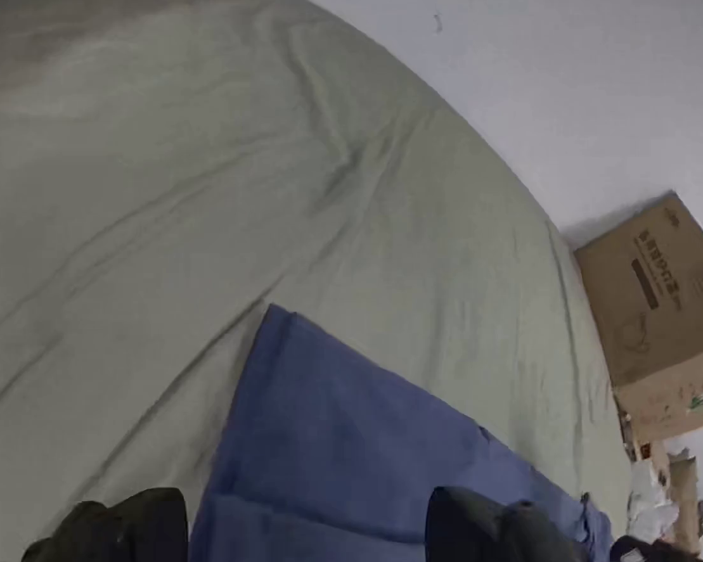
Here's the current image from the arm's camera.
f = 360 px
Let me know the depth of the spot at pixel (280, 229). 255 millimetres
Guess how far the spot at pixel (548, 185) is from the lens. 1115 millimetres
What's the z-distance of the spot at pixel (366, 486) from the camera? 188 millimetres
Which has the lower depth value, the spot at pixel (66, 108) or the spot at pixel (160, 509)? the spot at pixel (160, 509)
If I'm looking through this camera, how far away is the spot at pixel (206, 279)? 194 millimetres
